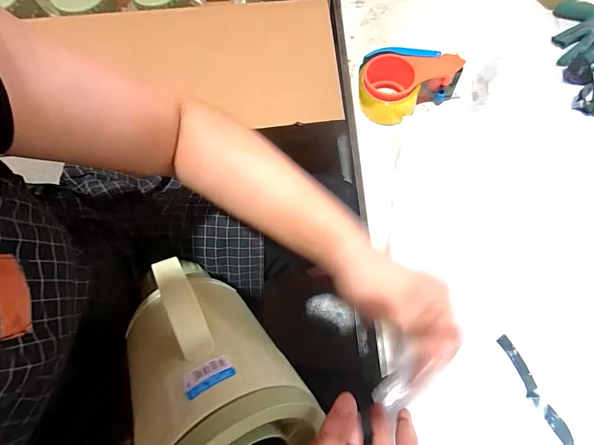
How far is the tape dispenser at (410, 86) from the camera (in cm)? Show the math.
Edge pixels: (358, 75), (460, 75)
Real size ≈ 16.0 cm
Apparent size = 460 - 358 = 102 px
Focal length ≈ 320 px
Distance from the camera = focal length * real size / apparent size = 320 * 16.0 / 102 = 50.2 cm
